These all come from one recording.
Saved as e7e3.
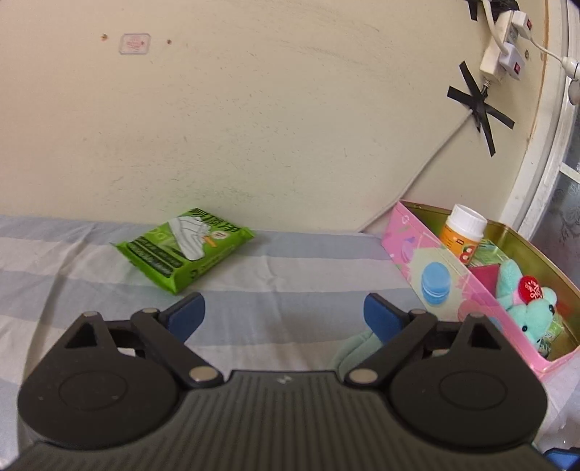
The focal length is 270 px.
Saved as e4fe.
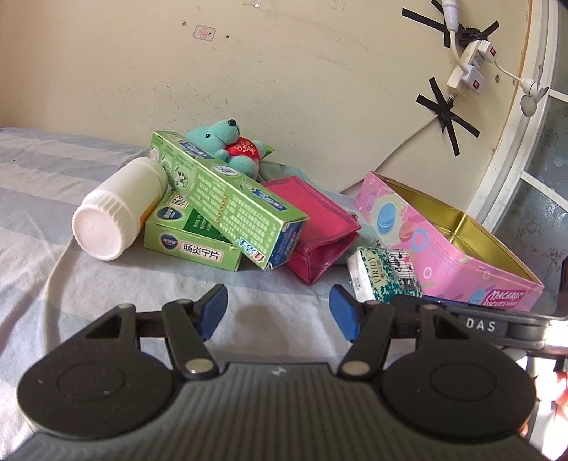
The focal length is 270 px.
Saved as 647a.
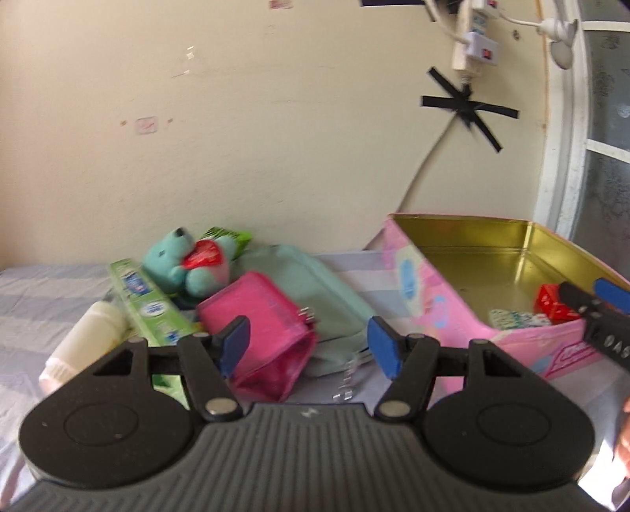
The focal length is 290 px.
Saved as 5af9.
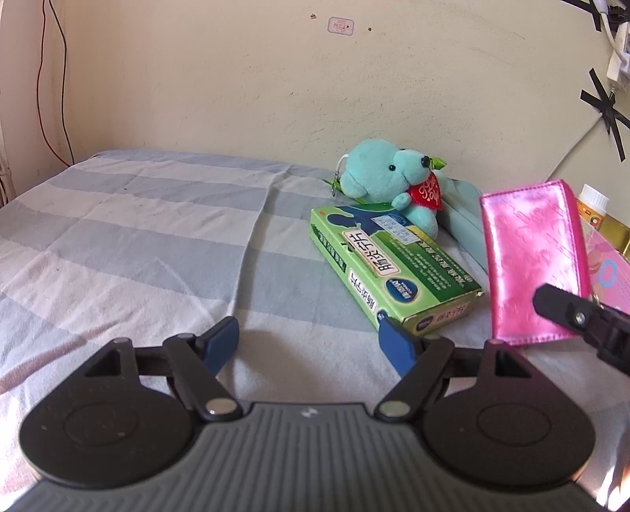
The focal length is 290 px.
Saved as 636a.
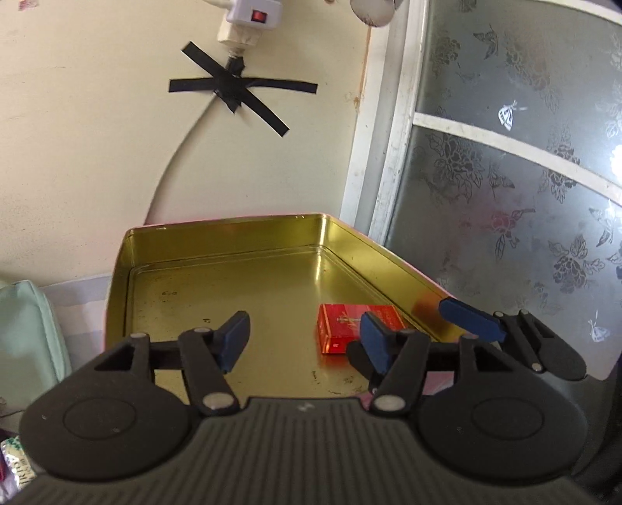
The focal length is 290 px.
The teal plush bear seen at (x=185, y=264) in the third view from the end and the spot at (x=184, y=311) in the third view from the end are 1.9 in apart.
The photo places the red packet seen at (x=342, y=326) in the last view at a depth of 11.2 in.
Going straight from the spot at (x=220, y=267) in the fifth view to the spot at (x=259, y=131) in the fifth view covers 8.3 in.
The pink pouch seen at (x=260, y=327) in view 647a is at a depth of 8.3 in.
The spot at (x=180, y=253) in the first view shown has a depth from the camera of 9.4 in.
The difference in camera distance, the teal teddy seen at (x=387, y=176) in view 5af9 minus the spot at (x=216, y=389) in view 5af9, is 7.4 in.
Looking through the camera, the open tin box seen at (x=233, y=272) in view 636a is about 15.7 in away.
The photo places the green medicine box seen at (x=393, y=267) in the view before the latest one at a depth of 7.4 in.
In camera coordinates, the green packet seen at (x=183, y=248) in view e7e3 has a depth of 9.7 in.
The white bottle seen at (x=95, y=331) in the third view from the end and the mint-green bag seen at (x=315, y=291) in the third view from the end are 9.1 in apart.
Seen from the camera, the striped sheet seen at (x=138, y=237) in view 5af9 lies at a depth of 9.1 in.
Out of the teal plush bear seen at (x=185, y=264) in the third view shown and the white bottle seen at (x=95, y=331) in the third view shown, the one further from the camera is the teal plush bear.
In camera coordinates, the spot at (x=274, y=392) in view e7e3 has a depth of 2.2 in.
